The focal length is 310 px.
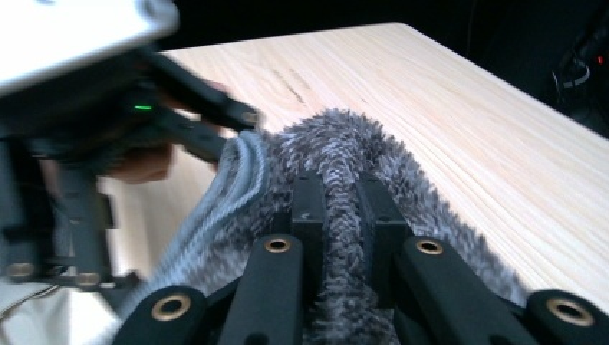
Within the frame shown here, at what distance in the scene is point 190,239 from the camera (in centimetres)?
9.5

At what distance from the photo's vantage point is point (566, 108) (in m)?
1.578

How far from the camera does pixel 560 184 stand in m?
0.337

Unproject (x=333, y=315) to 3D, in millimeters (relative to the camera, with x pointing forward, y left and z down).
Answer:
(76, -7, 35)

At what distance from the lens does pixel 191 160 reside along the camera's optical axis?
0.318m

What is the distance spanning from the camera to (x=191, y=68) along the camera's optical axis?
44.8cm

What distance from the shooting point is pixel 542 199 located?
31.9 cm

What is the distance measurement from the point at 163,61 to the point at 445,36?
5.075 feet

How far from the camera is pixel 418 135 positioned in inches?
14.89

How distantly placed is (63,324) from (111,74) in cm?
18.6

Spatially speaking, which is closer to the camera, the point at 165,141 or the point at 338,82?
the point at 165,141

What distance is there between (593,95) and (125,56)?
2.075m

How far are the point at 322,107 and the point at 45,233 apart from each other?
0.326 m

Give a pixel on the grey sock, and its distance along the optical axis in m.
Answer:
(345, 160), 0.103 m

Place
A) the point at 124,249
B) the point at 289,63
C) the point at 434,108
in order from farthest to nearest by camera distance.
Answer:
the point at 289,63
the point at 434,108
the point at 124,249

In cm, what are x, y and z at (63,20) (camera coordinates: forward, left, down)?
(9.7, 7.5, -4.7)

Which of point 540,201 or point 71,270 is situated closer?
point 71,270

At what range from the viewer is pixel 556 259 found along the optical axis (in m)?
0.268
